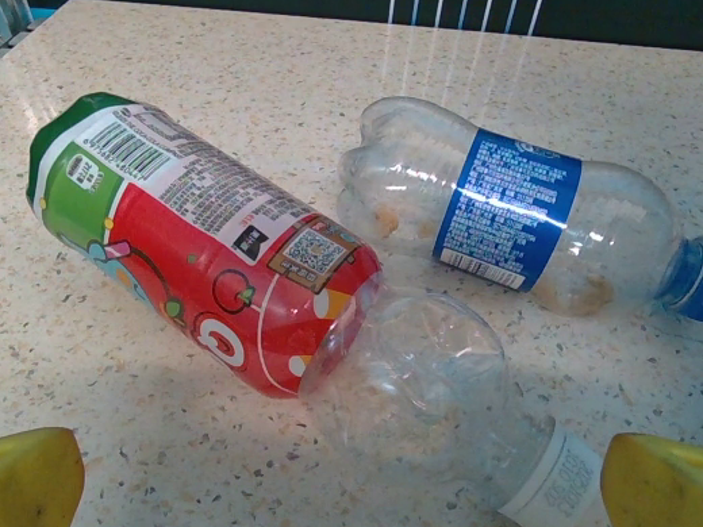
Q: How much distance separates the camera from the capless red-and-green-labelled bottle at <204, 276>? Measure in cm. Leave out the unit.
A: 15.5
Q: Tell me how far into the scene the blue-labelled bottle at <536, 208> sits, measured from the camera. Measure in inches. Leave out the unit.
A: 7.6
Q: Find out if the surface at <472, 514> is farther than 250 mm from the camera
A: no
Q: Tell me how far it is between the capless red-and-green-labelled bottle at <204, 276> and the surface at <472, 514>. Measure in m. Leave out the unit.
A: 0.111
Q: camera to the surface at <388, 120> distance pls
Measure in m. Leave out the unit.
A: 0.219
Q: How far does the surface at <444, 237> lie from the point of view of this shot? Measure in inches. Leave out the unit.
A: 8.1
